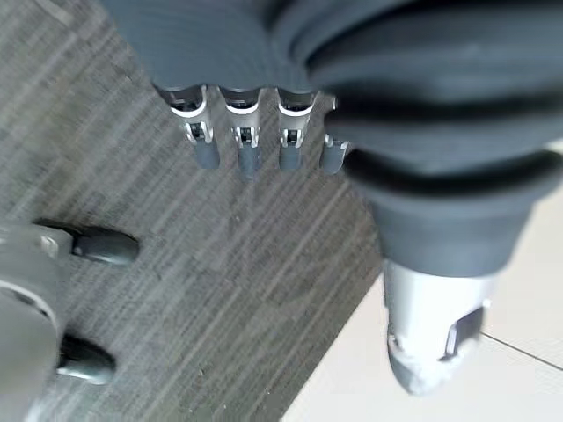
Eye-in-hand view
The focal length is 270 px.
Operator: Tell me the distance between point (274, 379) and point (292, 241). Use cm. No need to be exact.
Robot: 38 cm
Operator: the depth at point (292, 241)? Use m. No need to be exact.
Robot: 0.69 m
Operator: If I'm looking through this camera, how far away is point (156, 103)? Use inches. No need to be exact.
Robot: 22 in
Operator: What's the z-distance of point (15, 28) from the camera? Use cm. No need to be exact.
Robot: 48 cm
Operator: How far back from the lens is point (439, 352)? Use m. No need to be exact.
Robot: 0.06 m
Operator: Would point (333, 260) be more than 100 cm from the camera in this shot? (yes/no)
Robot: no
